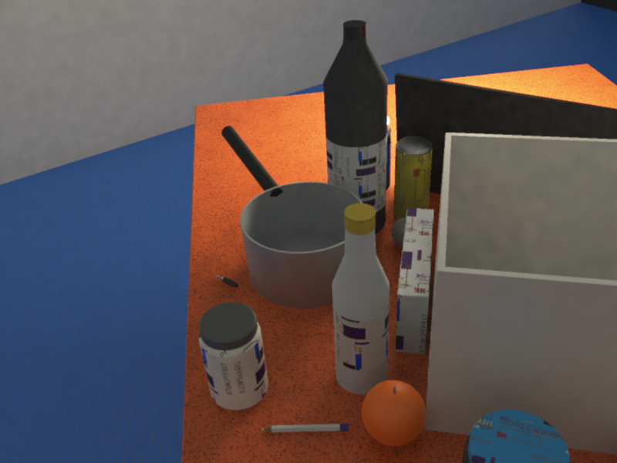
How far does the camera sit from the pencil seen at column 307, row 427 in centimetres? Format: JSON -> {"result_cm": 68.0}
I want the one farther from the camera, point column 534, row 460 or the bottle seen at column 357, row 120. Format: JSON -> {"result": "bottle seen at column 357, row 120"}
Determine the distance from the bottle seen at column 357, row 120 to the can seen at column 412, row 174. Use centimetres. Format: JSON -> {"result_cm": 12.8}
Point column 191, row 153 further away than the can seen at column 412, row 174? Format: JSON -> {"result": true}
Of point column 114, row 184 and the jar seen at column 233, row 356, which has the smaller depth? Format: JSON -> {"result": "jar seen at column 233, row 356"}
